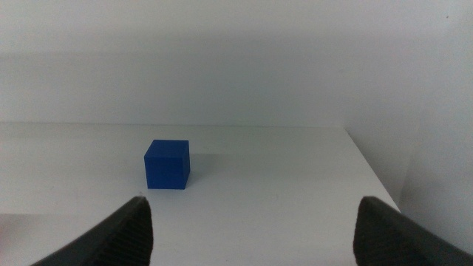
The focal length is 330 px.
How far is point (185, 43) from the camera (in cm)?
59.2
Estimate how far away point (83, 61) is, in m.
0.608
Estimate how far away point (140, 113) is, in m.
0.649
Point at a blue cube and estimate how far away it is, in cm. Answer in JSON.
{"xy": [166, 164], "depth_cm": 43.8}
